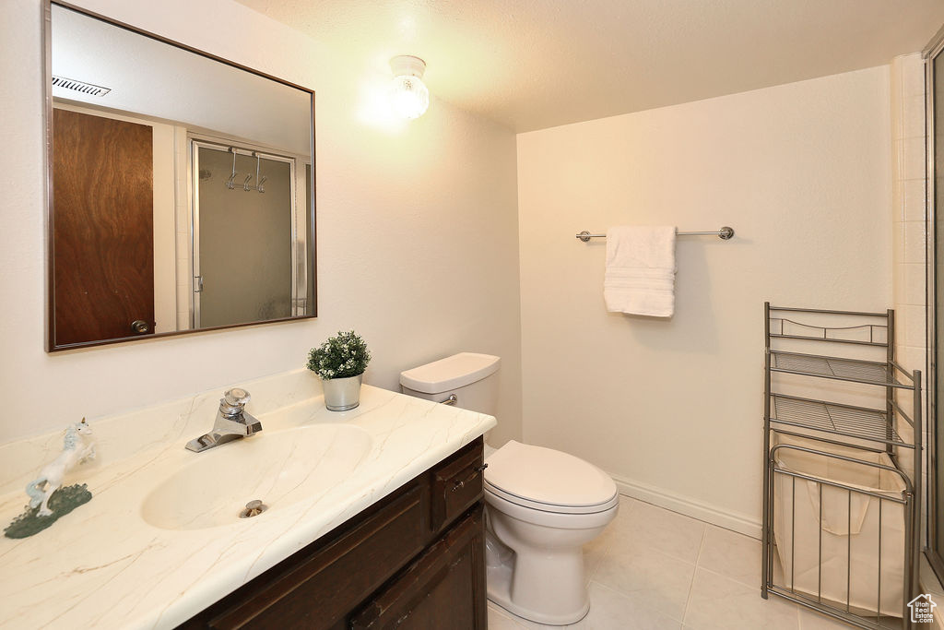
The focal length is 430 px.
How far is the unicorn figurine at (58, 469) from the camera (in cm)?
82.1
